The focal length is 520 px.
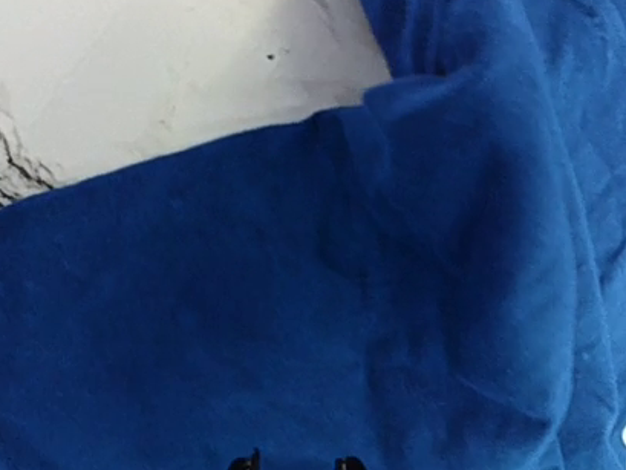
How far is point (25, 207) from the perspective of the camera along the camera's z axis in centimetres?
9.8

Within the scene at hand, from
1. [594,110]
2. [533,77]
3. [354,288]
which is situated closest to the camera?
[533,77]

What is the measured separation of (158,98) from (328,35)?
43 millimetres

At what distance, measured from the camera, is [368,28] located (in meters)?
0.119

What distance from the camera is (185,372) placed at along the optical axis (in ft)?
0.364

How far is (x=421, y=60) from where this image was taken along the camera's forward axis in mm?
107

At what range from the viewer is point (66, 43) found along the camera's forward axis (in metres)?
0.098

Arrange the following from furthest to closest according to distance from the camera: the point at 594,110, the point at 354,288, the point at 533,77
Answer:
the point at 594,110, the point at 354,288, the point at 533,77

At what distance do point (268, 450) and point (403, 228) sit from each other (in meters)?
0.062

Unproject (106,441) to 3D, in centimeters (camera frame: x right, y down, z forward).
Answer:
(-4.7, 4.8, 10.7)

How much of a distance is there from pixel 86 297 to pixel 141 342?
0.016 meters

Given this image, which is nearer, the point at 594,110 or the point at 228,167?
the point at 228,167

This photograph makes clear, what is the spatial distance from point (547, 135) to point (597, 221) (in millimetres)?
65

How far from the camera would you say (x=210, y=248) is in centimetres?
11.0

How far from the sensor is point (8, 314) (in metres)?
0.098

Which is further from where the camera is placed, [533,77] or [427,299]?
[427,299]

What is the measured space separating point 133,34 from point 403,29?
0.061 meters

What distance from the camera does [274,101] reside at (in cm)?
11.4

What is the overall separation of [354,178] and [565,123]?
0.071 metres

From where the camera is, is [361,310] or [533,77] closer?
[533,77]

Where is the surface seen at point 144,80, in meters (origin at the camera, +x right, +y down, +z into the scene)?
(-0.036, -0.033, 0.104)

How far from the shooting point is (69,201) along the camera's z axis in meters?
0.101

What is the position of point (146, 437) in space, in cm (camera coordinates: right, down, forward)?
(-3.8, 4.7, 11.0)
